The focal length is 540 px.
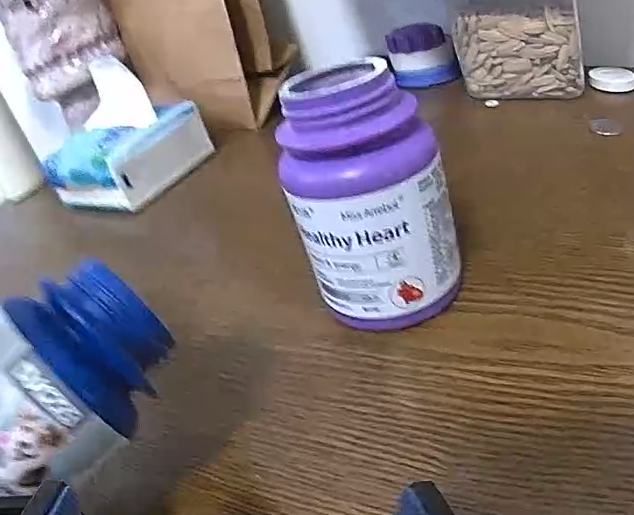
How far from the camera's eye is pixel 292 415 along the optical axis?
0.660 feet

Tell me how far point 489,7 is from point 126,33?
0.392 metres

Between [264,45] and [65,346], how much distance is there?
16.21 inches

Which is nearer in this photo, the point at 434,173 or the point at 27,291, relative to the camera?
the point at 434,173

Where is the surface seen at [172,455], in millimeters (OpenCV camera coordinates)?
(-57, 79, 200)

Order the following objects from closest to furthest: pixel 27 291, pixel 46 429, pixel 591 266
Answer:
pixel 46 429 < pixel 591 266 < pixel 27 291

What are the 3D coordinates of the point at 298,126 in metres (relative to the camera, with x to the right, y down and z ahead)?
(-0.006, -0.049, 0.197)

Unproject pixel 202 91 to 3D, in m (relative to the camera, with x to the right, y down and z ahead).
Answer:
(-0.106, -0.164, 0.500)

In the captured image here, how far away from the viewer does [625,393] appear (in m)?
0.164

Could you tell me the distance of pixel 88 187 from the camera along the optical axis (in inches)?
17.02

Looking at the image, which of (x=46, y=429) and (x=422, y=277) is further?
(x=422, y=277)

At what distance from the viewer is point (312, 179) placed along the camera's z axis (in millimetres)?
195

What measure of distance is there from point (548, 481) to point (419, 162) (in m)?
0.118

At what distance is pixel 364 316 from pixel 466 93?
28.2cm

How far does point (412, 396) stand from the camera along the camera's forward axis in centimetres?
19.3

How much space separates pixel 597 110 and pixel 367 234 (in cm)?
25.5

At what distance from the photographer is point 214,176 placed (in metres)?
0.426

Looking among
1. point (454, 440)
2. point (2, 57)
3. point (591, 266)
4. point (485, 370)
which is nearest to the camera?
point (454, 440)

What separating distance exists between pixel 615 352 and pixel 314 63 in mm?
452

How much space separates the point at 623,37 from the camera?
391mm

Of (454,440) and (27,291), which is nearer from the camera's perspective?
(454,440)

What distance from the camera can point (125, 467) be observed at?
7.91 inches

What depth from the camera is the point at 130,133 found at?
1.366 feet
